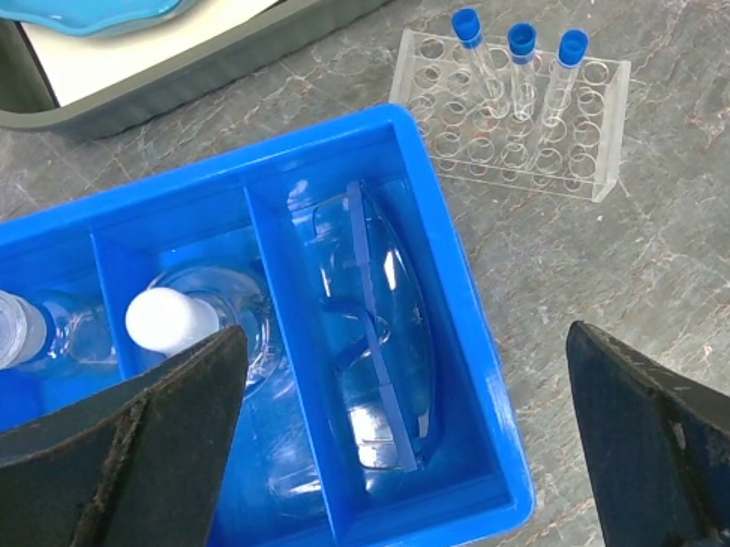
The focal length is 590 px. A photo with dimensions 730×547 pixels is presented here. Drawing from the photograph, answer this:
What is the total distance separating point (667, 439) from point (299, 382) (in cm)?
21.8

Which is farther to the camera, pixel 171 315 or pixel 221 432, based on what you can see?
pixel 171 315

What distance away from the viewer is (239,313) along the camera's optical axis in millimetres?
299

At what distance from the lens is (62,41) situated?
364mm

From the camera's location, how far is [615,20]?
36.0 centimetres

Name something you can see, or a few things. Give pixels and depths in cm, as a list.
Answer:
- blue bin (468, 309): 26.0 cm
- blue goggles (375, 297): 32.9 cm

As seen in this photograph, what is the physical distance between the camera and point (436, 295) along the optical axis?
33.4 cm

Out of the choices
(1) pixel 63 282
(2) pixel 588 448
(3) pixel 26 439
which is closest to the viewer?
(3) pixel 26 439

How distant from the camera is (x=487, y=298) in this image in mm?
341

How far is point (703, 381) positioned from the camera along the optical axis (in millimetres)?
317

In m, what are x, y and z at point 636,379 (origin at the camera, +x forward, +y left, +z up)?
(0.101, -0.048, -0.019)

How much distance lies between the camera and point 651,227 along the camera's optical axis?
33.5cm

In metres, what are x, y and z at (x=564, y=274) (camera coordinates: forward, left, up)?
(0.337, -0.117, -0.001)

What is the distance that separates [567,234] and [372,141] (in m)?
0.13

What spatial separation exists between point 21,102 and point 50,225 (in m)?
0.13

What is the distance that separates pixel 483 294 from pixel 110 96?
23.4 cm

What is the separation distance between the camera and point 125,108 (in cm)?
35.1

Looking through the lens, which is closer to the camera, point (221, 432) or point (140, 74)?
point (221, 432)
